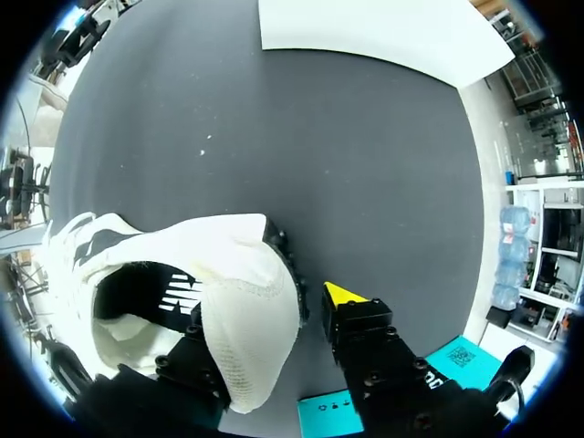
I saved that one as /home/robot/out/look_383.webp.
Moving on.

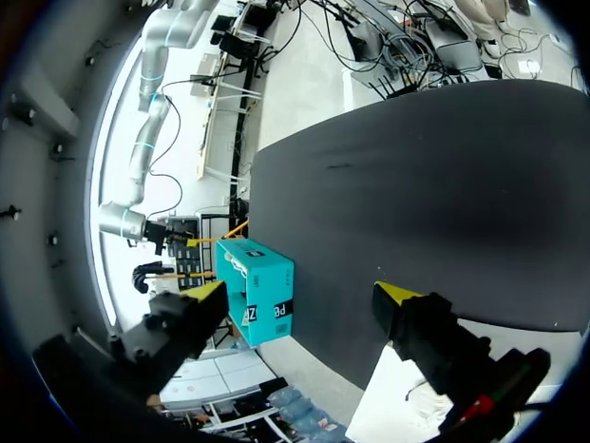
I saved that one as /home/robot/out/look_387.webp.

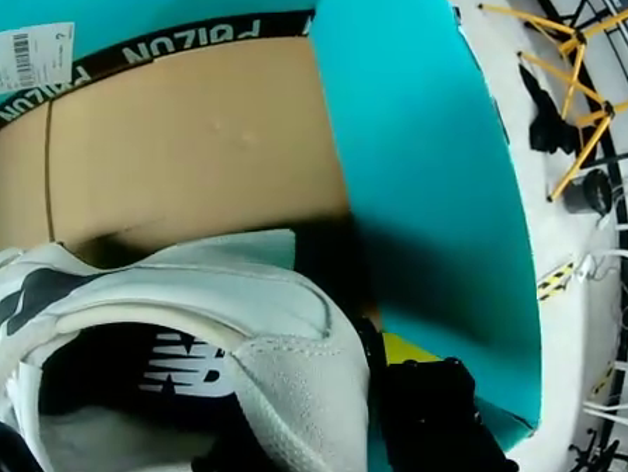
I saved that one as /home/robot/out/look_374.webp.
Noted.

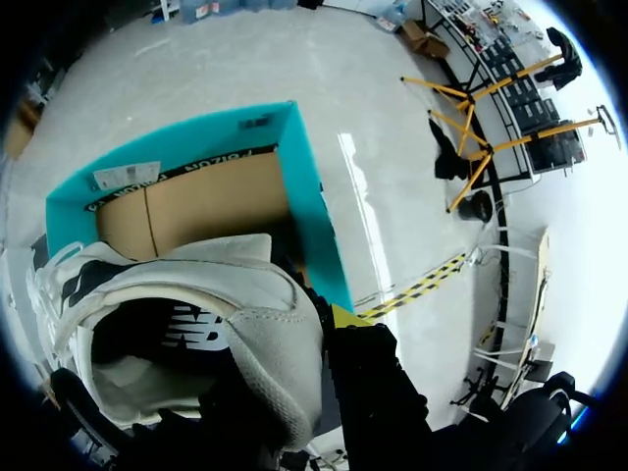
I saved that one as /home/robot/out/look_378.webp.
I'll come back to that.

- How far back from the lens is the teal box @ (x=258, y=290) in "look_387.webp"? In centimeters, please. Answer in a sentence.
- The picture puts the teal box @ (x=258, y=290) in "look_387.webp" at a depth of 54.4 centimeters.
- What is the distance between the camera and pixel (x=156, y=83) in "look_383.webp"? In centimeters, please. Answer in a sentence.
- Judging by eye, pixel (x=156, y=83) in "look_383.webp" is 13.6 centimeters from the camera.
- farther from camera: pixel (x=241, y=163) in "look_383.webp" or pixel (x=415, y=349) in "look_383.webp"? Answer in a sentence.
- Comparing pixel (x=241, y=163) in "look_383.webp" with pixel (x=415, y=349) in "look_383.webp", the object at greater depth is pixel (x=415, y=349) in "look_383.webp".
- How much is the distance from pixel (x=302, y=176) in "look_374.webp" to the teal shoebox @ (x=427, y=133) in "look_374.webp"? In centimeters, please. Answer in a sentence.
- The actual distance between pixel (x=302, y=176) in "look_374.webp" and the teal shoebox @ (x=427, y=133) in "look_374.webp" is close to 11.9 centimeters.
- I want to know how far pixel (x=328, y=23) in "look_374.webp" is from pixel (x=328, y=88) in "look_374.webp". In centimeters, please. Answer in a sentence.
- The straight-line distance between pixel (x=328, y=23) in "look_374.webp" and pixel (x=328, y=88) in "look_374.webp" is 5.3 centimeters.
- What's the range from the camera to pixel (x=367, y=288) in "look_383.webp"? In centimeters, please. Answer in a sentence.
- Pixel (x=367, y=288) in "look_383.webp" lies at roughly 16.2 centimeters from the camera.
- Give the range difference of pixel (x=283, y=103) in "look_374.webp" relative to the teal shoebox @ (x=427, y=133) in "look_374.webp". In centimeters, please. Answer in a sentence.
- Along the depth axis, pixel (x=283, y=103) in "look_374.webp" lies beyond the teal shoebox @ (x=427, y=133) in "look_374.webp" by 10.3 centimeters.
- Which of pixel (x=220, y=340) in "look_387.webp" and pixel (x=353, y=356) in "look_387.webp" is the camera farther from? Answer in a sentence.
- Comparing how far pixel (x=220, y=340) in "look_387.webp" and pixel (x=353, y=356) in "look_387.webp" are from the camera, the farther is pixel (x=220, y=340) in "look_387.webp".
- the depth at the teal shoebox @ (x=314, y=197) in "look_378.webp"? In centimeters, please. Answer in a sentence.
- Measured from the camera, the teal shoebox @ (x=314, y=197) in "look_378.webp" is 22.2 centimeters away.
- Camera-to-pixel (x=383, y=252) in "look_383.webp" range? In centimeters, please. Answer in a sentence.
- Judging by eye, pixel (x=383, y=252) in "look_383.webp" is 16.2 centimeters from the camera.
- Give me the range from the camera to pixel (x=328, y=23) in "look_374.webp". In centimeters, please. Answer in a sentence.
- The distance from the camera to pixel (x=328, y=23) in "look_374.webp" comes out to 17.6 centimeters.
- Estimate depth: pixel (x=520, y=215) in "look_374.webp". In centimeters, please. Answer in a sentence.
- In camera coordinates, pixel (x=520, y=215) in "look_374.webp" has a depth of 7.8 centimeters.
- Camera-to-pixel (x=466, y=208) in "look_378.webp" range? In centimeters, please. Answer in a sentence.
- The distance from the camera to pixel (x=466, y=208) in "look_378.webp" is 146.8 centimeters.
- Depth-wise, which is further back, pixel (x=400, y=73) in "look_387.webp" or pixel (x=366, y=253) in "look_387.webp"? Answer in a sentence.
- When pixel (x=400, y=73) in "look_387.webp" and pixel (x=366, y=253) in "look_387.webp" are compared by camera distance, the farther is pixel (x=400, y=73) in "look_387.webp".
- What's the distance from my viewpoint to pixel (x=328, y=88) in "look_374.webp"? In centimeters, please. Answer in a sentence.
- The distance from the camera to pixel (x=328, y=88) in "look_374.webp" is 21.0 centimeters.
